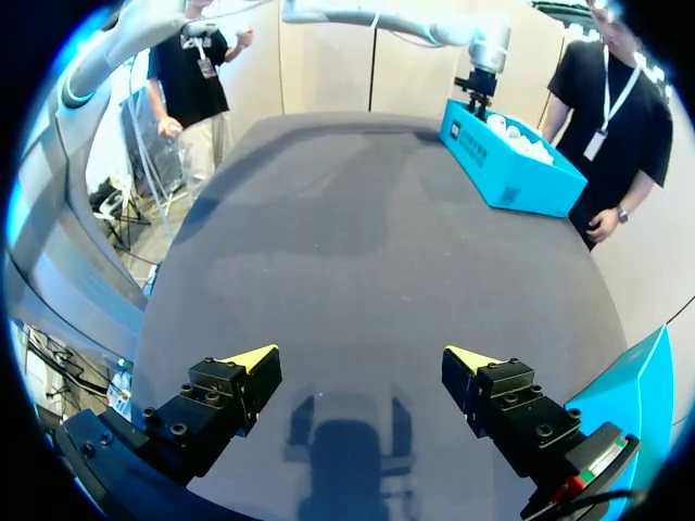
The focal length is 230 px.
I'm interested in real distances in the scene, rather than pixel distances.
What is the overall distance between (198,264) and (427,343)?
1.185ft

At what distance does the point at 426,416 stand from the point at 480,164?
1.633 ft

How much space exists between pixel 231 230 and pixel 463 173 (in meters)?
0.527

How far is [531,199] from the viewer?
0.398m

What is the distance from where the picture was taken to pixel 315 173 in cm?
45.0

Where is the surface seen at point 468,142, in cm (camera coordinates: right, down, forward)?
(26.2, -30.8, 46.3)

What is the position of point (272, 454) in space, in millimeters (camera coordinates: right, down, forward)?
(-97, 200, 168)

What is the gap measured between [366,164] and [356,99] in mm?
1286

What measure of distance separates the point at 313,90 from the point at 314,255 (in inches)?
67.46

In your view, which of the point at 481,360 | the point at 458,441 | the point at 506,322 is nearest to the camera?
the point at 481,360

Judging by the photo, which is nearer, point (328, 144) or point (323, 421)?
point (323, 421)

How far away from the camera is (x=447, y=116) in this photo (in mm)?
536

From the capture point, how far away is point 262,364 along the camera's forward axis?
91 millimetres

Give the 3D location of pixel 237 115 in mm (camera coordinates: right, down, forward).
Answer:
(-1125, -1357, 1487)

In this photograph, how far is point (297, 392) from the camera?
0.705 feet

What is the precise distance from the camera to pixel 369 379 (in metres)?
0.229

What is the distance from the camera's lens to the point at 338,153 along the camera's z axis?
1.661 feet

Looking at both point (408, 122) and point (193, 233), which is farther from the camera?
point (408, 122)

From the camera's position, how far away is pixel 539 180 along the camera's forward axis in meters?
0.355

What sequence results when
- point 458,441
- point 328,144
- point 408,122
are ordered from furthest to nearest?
point 408,122
point 328,144
point 458,441

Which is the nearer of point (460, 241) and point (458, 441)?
point (458, 441)

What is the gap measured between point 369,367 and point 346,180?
350 mm

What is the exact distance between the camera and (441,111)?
1396mm
